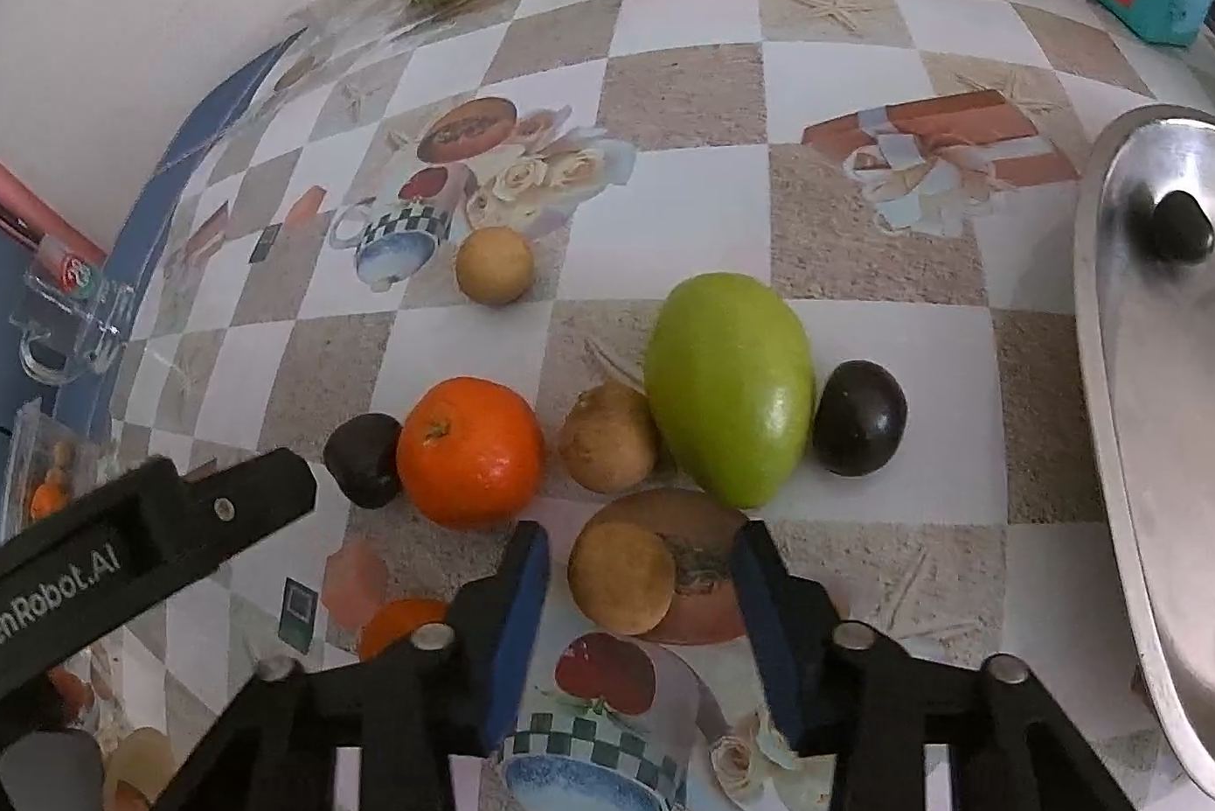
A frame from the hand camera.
From the camera's viewpoint, the farther of the brown fruit and the counter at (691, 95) is the counter.
The mango is approximately 3.8 cm in width.
The mango is at a depth of 11.1 cm.
Measured in 3D, the distance from the brown fruit at (621, 576) to the counter is 17.3 cm.
In real life, the mango is about 5.3 cm long.
